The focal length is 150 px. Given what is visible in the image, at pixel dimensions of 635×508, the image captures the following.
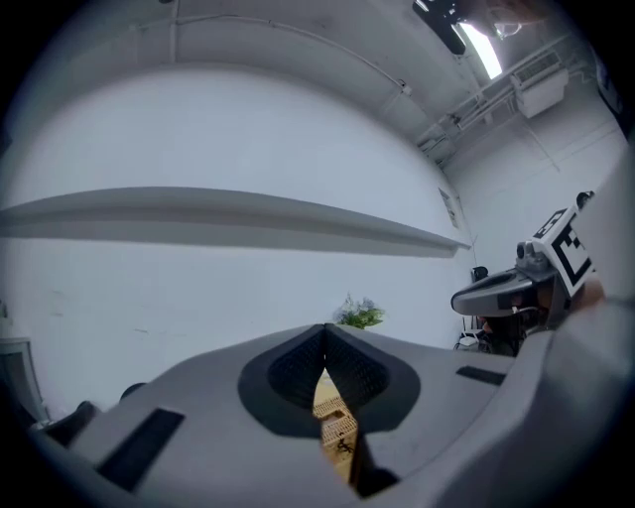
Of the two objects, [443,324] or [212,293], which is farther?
[443,324]

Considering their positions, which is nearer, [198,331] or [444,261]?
[198,331]

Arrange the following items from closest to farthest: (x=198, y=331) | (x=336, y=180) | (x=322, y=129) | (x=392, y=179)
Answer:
1. (x=198, y=331)
2. (x=336, y=180)
3. (x=322, y=129)
4. (x=392, y=179)

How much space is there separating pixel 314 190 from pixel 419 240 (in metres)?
1.091

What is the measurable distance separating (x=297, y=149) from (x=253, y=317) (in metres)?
0.777

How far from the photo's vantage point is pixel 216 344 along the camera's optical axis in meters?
0.434

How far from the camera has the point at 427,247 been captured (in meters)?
1.243

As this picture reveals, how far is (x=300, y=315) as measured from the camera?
60.4 cm

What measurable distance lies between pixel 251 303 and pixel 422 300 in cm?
116.9

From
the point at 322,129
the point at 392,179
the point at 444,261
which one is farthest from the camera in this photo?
the point at 444,261

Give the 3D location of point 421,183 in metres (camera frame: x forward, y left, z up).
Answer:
(1.259, -1.013, 0.700)

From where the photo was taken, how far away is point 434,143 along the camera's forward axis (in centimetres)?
162.8

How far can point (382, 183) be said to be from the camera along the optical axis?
2.882 ft

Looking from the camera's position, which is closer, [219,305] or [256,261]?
[219,305]

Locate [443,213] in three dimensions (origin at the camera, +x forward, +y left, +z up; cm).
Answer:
(132.6, -132.5, 42.0)

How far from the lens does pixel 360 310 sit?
19.85 inches

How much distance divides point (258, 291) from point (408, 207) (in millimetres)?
1058

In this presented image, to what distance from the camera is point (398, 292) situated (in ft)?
2.953

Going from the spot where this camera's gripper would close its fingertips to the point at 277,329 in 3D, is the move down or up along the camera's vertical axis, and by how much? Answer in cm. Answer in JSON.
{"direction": "down", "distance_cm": 25.5}

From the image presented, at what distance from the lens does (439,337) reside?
3.345 ft

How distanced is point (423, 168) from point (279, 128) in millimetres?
1755

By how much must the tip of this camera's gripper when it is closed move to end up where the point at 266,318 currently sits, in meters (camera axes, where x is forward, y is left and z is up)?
(0.431, 0.219, -0.207)

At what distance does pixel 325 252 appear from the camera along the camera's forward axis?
0.740 m

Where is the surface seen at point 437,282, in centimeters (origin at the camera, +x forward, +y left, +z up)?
(118.4, -109.4, -27.8)

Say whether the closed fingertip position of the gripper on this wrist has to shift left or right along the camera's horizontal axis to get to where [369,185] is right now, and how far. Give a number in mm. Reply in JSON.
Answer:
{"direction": "right", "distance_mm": 278}

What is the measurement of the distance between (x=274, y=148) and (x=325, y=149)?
300mm

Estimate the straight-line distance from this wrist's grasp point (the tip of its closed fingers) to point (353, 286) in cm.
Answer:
68.0
